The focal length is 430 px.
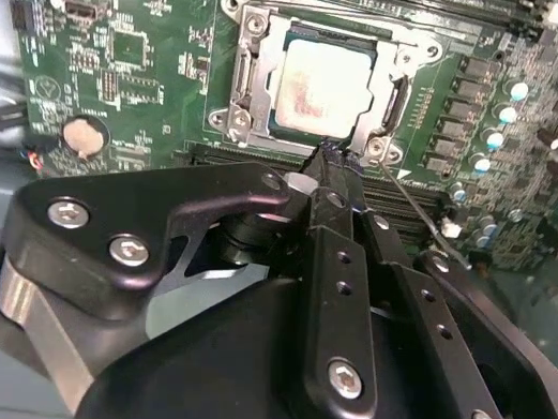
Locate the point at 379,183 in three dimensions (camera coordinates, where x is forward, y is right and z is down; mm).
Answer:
(230, 55, -14)

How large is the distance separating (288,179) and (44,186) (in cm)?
6.9

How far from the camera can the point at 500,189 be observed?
9.03 inches

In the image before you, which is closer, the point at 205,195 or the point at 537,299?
the point at 205,195

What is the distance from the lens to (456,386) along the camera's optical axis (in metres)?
0.069

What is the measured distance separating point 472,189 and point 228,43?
0.150 metres

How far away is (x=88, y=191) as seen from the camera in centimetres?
7.8

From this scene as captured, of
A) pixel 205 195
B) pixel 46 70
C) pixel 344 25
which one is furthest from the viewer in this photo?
pixel 46 70

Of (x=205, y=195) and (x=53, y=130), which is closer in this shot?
(x=205, y=195)

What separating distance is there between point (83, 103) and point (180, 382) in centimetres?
19.5

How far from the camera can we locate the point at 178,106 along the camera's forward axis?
21.4 cm

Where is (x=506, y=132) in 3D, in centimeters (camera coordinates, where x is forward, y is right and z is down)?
(21.0, 11.7, -4.0)

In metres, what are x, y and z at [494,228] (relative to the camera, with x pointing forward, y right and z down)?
(0.236, 0.123, 0.011)

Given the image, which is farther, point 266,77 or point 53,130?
point 53,130

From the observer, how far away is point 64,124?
0.222 metres

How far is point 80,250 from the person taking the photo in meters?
0.067

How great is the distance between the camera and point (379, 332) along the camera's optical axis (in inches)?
3.34

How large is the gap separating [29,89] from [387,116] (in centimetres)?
17.8

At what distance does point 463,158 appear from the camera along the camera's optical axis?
0.220 meters

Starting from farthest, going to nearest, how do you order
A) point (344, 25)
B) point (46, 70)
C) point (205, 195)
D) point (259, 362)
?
point (46, 70) → point (344, 25) → point (205, 195) → point (259, 362)

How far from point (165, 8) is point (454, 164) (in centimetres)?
16.3

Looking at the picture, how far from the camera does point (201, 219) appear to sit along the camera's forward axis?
0.093 meters
